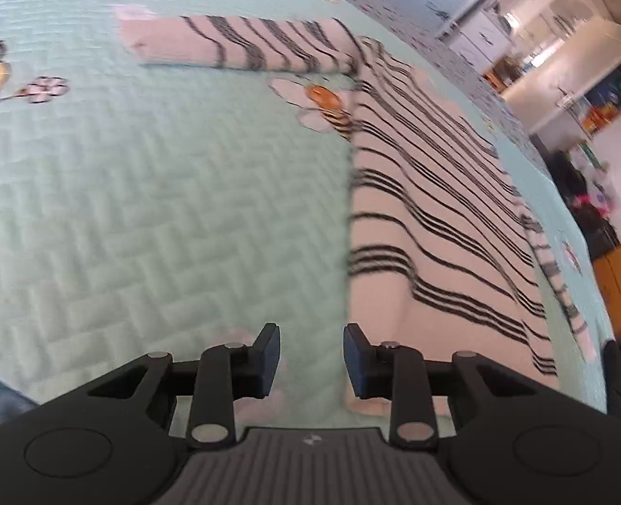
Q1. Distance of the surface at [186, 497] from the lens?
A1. 4.4 cm.

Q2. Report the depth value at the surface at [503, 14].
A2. 194.5 cm.

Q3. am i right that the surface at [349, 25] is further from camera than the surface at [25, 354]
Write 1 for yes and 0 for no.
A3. 1

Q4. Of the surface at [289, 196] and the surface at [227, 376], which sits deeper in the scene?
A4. The surface at [289, 196].

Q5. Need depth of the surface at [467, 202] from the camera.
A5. 41.0 cm.

